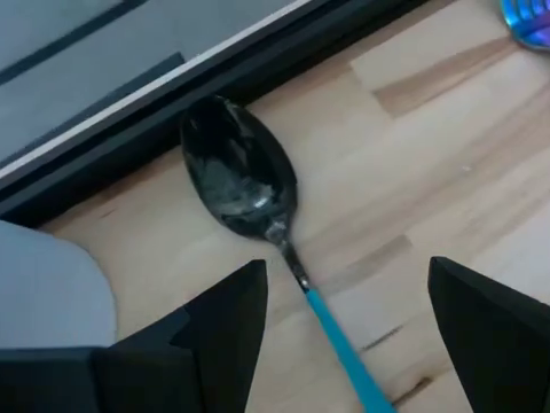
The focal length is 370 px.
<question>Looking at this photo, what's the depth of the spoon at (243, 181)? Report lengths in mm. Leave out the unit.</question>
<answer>159</answer>
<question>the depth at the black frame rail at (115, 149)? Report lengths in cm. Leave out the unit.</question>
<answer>18.7</answer>
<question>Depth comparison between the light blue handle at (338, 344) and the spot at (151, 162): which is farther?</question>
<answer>spot at (151, 162)</answer>
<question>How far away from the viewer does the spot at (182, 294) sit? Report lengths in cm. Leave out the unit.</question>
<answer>16.5</answer>
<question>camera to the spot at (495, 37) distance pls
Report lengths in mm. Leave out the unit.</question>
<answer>166</answer>
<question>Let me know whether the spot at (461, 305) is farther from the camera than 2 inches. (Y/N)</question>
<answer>Y</answer>
